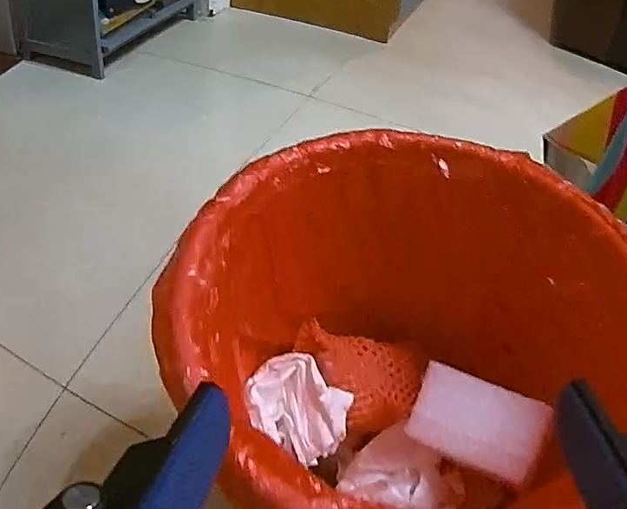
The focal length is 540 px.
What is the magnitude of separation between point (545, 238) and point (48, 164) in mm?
936

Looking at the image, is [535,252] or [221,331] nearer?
[221,331]

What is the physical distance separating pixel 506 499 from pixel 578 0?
5.380ft

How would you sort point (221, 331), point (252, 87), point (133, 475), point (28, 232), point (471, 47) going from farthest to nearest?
point (471, 47)
point (252, 87)
point (28, 232)
point (221, 331)
point (133, 475)

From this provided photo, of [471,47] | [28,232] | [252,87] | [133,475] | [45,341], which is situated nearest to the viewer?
[133,475]

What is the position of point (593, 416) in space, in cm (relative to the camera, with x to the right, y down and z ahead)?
(5.4, 3.2, 9.2)

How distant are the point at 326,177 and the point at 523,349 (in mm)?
178

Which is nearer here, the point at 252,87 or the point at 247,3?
the point at 252,87

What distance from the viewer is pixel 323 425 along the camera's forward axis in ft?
1.152

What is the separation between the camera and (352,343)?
398 millimetres

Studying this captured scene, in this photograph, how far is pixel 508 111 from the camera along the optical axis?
122.8cm

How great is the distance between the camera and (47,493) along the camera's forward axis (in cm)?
55.3

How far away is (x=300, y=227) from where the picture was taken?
0.343m

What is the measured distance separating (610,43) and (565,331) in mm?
1595

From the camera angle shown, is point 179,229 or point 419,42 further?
point 419,42

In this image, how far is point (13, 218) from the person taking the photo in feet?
2.785

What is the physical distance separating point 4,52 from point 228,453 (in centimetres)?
151.2

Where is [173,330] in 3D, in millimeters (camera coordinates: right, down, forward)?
(-60, 32, 224)

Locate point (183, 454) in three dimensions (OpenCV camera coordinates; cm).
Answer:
(-2.6, 3.8, 9.6)

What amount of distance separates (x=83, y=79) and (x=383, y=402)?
112.8cm

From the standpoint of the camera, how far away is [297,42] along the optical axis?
4.426 feet

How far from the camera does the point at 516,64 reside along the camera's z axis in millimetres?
1422

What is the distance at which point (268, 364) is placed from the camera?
0.374 meters
